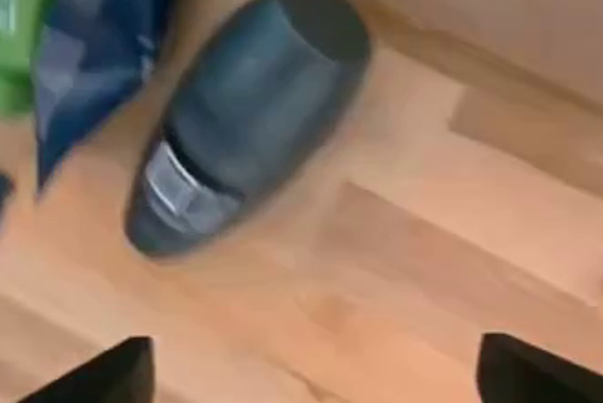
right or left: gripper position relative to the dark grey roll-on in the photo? right
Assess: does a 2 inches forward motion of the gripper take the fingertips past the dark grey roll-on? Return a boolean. false
